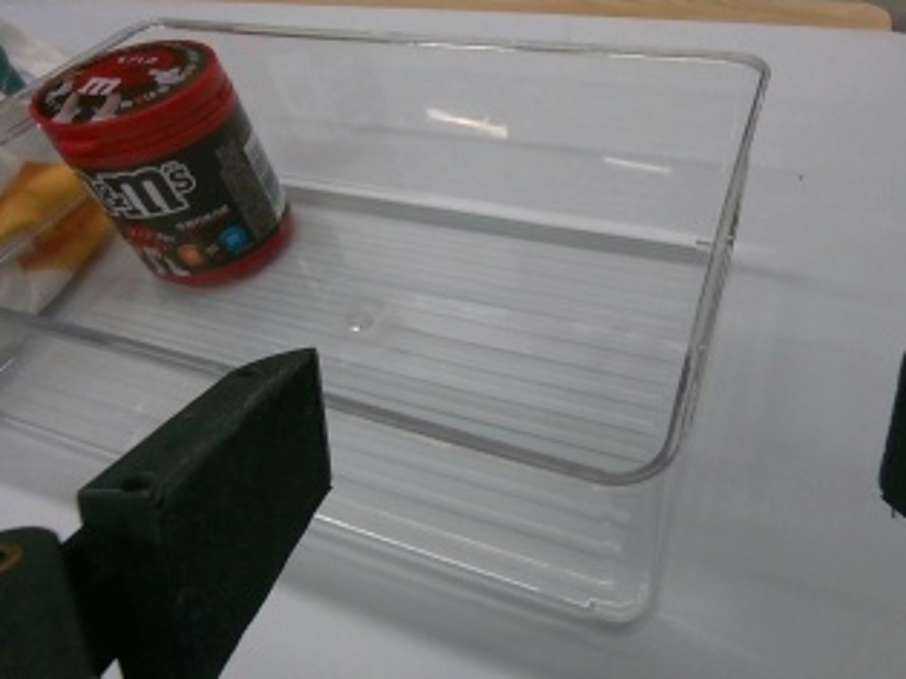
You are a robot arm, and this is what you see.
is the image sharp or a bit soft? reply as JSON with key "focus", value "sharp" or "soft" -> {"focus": "soft"}
Not the length, the width: how wide is the can seen at [162, 162]? -> 6.0 centimeters, roughly.
Compute the depth of the tray seen at [717, 248] in camera coordinates. -> I'd say 24.6 centimeters.
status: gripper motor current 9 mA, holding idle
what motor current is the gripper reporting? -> 9 mA
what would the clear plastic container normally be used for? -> storing or organizing items
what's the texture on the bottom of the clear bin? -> The bottom has a pattern of parallel ridges or lines.
